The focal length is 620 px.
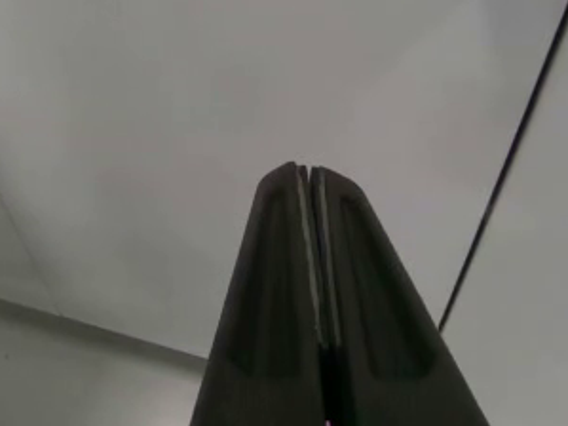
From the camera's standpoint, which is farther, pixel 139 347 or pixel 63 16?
pixel 139 347

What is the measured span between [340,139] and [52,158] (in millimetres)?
241

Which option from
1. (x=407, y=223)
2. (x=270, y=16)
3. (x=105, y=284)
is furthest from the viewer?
(x=105, y=284)

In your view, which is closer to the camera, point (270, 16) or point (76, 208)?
point (270, 16)

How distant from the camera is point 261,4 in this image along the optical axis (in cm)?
32.7

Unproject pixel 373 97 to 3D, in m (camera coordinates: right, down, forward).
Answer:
(0.050, -0.066, 0.357)

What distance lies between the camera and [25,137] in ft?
1.568

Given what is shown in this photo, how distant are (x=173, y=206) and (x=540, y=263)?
270mm

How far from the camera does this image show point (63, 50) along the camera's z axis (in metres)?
0.392

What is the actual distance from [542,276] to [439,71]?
0.178 m

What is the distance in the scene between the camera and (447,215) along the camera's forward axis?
41.3 centimetres

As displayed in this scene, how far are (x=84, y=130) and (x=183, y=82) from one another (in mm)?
106

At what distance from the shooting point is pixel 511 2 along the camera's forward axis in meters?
0.291

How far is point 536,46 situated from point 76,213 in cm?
39.5

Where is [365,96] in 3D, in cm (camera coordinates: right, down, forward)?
(4.6, -6.7, 35.7)

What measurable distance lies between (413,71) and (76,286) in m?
0.457

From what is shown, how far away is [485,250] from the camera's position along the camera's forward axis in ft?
1.399

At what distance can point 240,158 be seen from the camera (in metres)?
0.427

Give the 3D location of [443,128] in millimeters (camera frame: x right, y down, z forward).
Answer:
(91, -49, 360)

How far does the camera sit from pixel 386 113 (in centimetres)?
36.2

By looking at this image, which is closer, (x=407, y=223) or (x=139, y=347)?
(x=407, y=223)

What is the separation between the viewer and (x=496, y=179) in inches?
14.90

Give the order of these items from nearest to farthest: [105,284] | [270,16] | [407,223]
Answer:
1. [270,16]
2. [407,223]
3. [105,284]
